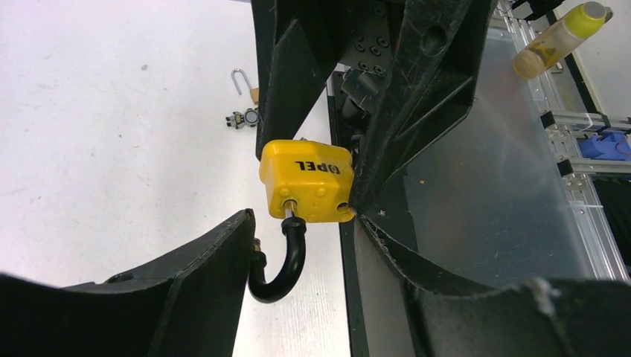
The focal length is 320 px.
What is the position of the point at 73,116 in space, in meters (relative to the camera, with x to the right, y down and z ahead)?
(-0.364, -0.100, 0.483)

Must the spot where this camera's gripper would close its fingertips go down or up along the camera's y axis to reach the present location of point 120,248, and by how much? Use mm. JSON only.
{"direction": "down", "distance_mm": 73}

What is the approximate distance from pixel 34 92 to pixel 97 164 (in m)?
0.15

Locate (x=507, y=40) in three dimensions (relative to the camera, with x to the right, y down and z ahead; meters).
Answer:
(0.492, -0.360, 0.807)

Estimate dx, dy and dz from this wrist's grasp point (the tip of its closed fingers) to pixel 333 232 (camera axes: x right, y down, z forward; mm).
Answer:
(37, 63, 368)

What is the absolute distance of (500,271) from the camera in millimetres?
567

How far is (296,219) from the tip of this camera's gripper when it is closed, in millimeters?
13

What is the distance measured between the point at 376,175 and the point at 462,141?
23.07 inches

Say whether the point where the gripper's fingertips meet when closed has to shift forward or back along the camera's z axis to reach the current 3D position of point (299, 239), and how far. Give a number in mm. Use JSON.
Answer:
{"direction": "back", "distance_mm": 18}

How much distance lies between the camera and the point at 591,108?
6.667 ft

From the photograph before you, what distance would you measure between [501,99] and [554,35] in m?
0.16

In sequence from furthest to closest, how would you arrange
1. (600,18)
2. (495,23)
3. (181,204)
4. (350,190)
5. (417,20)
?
(495,23) > (600,18) > (181,204) > (350,190) > (417,20)

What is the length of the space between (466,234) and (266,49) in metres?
0.54

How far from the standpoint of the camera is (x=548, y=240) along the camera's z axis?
0.62 m

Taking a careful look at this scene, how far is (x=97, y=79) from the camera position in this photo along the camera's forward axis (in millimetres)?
512

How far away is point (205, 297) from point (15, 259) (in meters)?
0.48

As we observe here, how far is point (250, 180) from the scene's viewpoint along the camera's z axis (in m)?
0.51

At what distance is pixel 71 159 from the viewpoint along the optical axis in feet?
1.51

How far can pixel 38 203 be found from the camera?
43.1 centimetres

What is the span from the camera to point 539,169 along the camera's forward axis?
0.68 metres

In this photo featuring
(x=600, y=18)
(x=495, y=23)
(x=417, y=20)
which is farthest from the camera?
(x=495, y=23)

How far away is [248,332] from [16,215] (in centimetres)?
34.3

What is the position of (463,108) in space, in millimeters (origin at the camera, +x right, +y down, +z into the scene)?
(73, -36, 155)

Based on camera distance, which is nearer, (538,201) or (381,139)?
(381,139)

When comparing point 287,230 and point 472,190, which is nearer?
point 287,230

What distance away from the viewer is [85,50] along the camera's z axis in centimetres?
52.5

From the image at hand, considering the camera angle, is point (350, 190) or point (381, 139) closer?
point (381, 139)
